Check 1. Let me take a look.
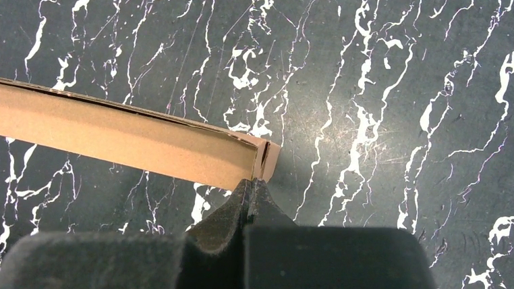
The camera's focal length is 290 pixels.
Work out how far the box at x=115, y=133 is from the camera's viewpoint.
Around 162 millimetres
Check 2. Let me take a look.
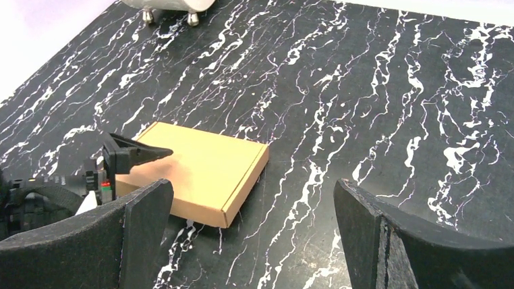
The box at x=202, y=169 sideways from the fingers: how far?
74 millimetres left
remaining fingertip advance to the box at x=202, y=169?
Around 150 millimetres
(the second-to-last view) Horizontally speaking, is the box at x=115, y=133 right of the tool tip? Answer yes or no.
No
